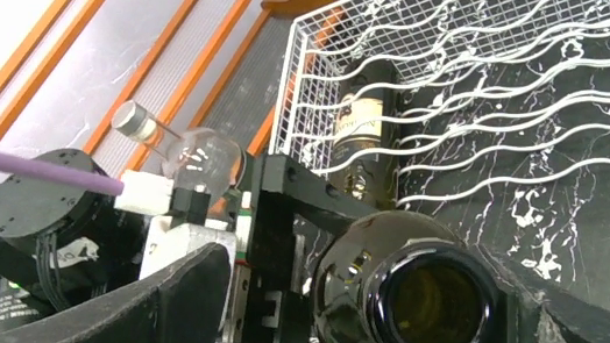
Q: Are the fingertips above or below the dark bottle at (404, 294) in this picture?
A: above
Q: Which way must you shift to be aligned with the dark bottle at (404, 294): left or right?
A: right
